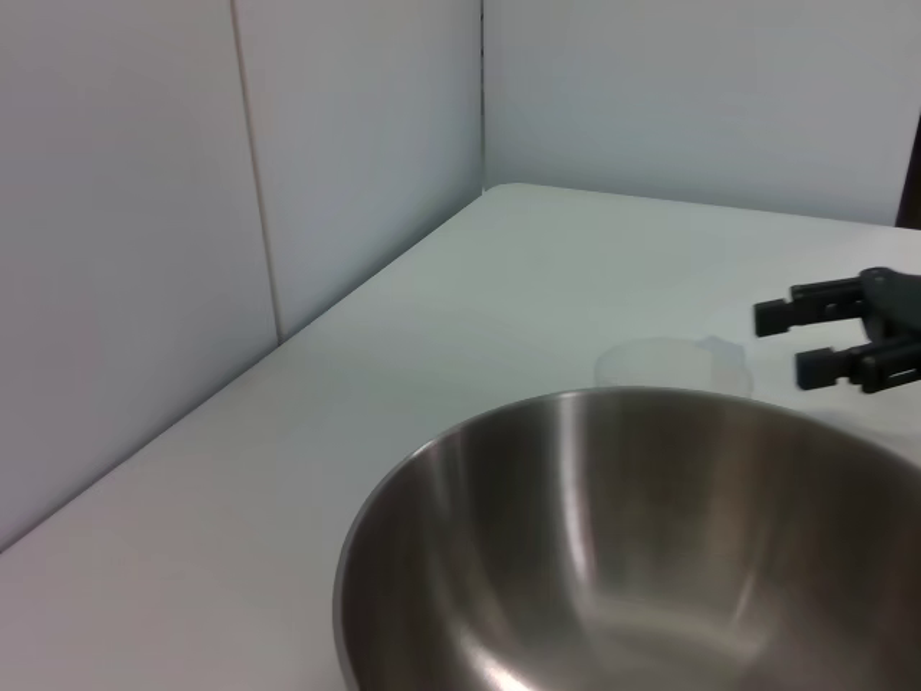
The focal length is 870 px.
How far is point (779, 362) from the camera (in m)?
0.556
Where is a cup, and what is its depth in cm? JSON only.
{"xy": [675, 363], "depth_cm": 55.9}
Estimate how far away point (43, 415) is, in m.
0.437
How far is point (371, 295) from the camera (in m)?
0.663
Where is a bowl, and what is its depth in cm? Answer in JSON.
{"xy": [648, 547], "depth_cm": 37.3}
